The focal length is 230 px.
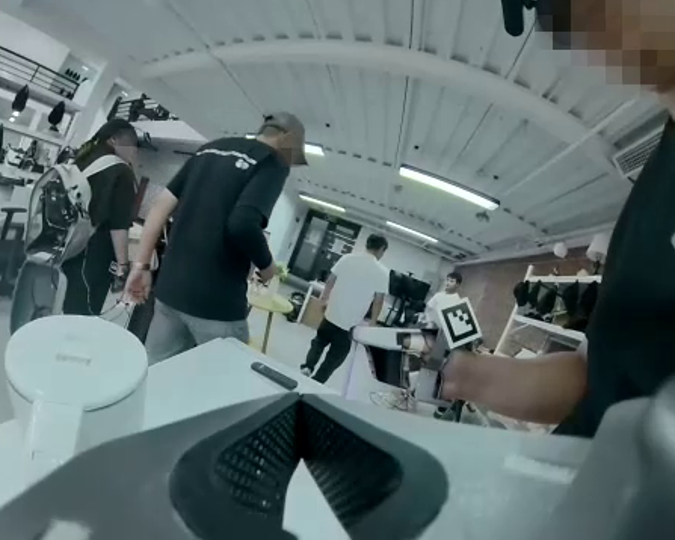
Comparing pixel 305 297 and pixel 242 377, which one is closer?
pixel 242 377

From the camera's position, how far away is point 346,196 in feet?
16.15

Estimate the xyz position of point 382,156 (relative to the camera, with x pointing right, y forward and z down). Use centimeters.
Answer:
(67.8, 312.2, -162.2)

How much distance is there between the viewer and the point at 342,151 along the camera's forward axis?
337.1cm

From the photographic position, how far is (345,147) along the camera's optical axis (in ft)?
10.54

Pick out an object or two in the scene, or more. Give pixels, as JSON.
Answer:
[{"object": "white appliance", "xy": [74, 368]}]

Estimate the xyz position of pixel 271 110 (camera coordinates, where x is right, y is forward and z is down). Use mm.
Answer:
(-847, 2745, -2250)

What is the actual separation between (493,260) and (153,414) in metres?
5.24

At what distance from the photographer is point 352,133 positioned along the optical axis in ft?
9.24

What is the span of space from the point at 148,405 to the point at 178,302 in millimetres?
473

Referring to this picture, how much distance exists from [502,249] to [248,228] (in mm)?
4886

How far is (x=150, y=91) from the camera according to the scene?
2.22 meters

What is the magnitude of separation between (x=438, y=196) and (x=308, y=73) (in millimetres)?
2699

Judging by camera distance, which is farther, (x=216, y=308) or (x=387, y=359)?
(x=216, y=308)

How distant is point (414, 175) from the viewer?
256.1cm

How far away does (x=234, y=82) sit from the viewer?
2.15 meters

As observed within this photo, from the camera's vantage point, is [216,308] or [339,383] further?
[339,383]

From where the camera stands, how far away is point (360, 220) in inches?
189.54
